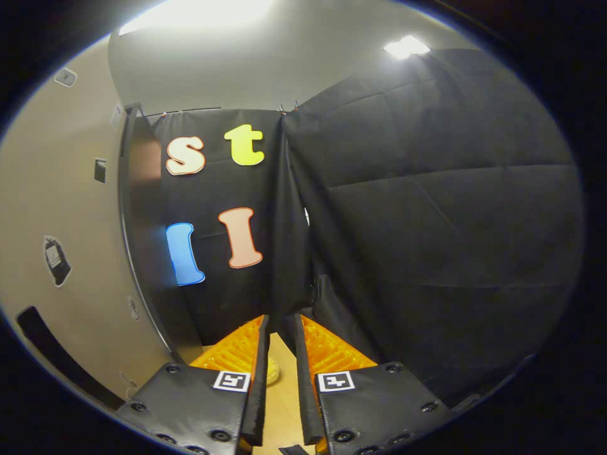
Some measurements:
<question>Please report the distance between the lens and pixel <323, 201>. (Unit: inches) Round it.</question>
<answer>35in.</answer>
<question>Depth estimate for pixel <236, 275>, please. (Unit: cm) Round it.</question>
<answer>91cm.</answer>
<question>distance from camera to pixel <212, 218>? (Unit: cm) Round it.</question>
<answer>86cm.</answer>
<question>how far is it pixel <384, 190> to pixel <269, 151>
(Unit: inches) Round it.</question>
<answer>27in.</answer>
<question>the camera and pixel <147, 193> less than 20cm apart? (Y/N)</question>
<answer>N.</answer>
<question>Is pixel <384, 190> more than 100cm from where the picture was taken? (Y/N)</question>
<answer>N.</answer>
